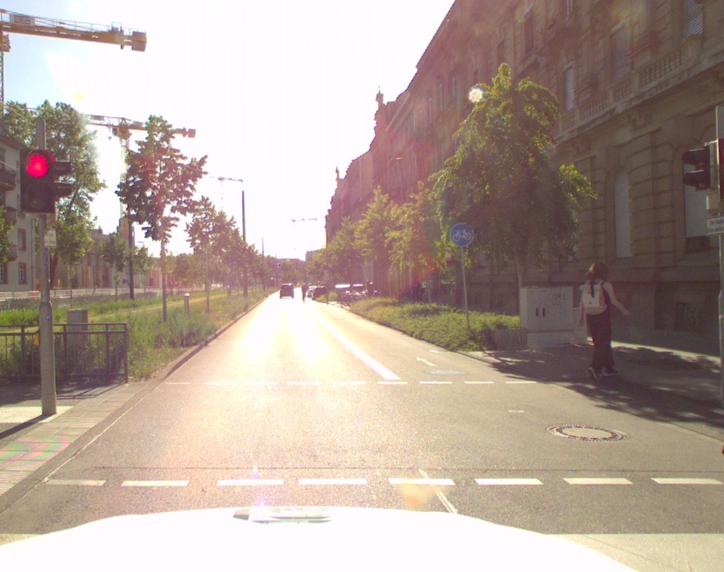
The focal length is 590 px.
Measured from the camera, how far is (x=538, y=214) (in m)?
15.3

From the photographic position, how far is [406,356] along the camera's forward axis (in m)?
13.2

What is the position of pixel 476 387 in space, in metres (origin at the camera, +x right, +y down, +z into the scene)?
(1.66, 1.52, 9.32)

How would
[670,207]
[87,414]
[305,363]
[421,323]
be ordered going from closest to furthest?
[87,414] < [305,363] < [670,207] < [421,323]

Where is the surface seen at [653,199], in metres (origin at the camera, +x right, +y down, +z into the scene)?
(7.97, -2.38, 18.01)

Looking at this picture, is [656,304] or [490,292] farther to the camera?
[490,292]

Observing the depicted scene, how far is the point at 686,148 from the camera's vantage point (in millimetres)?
17135

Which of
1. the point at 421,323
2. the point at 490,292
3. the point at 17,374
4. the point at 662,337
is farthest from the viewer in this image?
the point at 490,292

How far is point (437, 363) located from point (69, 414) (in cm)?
744

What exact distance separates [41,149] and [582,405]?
750cm

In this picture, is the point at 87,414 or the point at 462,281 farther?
the point at 462,281

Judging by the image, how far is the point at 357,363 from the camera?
39.2ft

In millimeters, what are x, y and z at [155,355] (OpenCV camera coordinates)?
(-4194, 1405, 11380)

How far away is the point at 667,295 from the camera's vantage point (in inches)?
695

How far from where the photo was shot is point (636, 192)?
739 inches

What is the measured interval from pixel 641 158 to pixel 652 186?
978mm

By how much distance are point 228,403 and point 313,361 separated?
461 centimetres

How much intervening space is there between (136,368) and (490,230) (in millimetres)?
9274

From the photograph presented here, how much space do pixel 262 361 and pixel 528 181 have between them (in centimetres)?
817

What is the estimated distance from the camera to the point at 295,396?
8274 millimetres

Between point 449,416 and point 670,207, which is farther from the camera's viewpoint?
point 670,207

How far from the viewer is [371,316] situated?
28.2m

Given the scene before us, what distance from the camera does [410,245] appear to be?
2657 centimetres
